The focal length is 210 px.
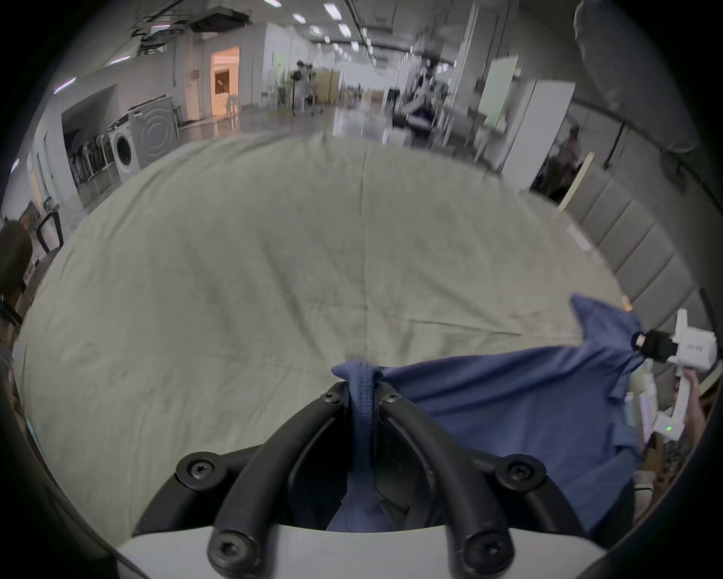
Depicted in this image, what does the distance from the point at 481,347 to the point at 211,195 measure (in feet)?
1.58

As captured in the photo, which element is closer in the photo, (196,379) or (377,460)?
(377,460)

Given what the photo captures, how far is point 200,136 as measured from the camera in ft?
8.29

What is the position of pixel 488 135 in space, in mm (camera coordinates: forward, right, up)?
(2795, 2307, 2817)

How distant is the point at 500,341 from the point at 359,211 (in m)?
0.27

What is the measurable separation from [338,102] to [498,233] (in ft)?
23.51

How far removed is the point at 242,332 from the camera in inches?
6.94

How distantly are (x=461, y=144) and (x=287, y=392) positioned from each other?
207.14 inches

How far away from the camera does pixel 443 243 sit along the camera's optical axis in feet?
1.02

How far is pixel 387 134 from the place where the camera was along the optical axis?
110.78 inches

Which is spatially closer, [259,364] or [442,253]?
[259,364]

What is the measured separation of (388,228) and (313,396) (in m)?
0.25

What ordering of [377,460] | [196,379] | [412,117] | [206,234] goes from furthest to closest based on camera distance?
[412,117], [206,234], [196,379], [377,460]

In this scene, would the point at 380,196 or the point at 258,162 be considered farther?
the point at 258,162

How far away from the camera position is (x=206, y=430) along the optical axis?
0.12 meters

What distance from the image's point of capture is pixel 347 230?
28.8cm

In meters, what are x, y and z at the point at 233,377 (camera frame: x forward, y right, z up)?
(0.150, -0.108, -0.074)

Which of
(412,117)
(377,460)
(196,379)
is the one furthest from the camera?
(412,117)

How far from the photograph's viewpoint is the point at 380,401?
8.7 centimetres

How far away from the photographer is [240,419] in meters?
0.13

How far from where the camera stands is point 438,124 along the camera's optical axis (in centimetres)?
342.3

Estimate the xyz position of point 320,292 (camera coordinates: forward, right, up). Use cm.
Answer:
(21.8, -4.3, -0.2)

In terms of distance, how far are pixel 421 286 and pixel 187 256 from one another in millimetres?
299
